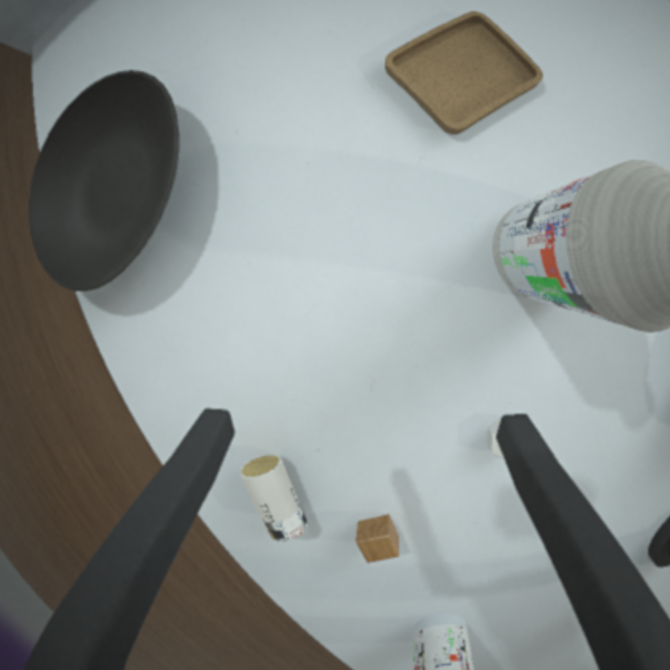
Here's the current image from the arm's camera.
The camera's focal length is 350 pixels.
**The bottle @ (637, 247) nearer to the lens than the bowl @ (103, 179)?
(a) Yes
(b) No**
a

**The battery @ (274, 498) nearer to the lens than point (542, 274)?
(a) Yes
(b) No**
b

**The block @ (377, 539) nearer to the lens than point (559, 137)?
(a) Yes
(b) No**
b

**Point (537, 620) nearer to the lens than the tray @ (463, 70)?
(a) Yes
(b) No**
b

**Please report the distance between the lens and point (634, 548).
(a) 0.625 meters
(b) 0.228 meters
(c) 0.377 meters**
b

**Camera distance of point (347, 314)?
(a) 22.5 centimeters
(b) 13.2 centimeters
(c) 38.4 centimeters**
a

